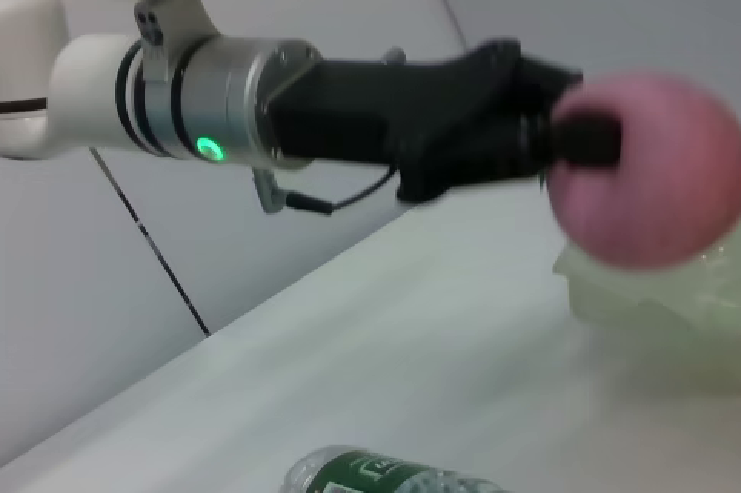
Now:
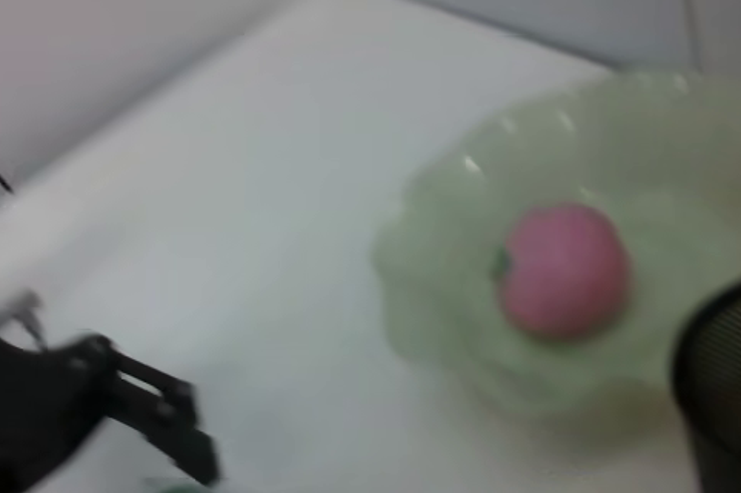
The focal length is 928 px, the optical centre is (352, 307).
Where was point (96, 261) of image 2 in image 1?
[285, 361]
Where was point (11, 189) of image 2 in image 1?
[212, 337]
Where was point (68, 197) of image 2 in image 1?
[263, 326]
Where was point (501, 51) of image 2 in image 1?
hidden
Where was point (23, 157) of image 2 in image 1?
[227, 308]
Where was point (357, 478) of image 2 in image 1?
[541, 469]
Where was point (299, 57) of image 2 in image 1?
[479, 209]
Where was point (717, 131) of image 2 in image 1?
out of view
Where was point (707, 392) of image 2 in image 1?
out of view
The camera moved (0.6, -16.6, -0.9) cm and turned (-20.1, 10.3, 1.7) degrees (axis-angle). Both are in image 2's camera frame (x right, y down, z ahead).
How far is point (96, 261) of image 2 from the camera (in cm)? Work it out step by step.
In image 1: (285, 361)
Lens distortion: small
Without the rotation = (285, 361) rotated by (20.1, -10.3, -1.7) degrees = (101, 28)
Shift in y = 28 - 261 = -233 px
Pixels from centre = 28 - 307 = -279 px
Depth = (focal length * move down - pixels from centre * move ahead) / shift = (928 * (-16.6) - (-279) * (-0.9)) / (-233) = (-15404.8 - 251.1) / (-233) = -15655.9 / (-233) = 67.2 cm
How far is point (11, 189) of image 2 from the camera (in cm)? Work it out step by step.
In image 1: (212, 337)
Lens distortion: small
Without the rotation = (212, 337) rotated by (20.1, -10.3, -1.7) degrees = (16, 1)
Shift in y = 1 - 189 = -188 px
Pixels from centre = 1 - 307 = -306 px
Depth = (focal length * move down - pixels from centre * move ahead) / shift = (928 * (-16.6) - (-306) * (-0.9)) / (-188) = (-15404.8 - 275.4) / (-188) = -15680.2 / (-188) = 83.4 cm
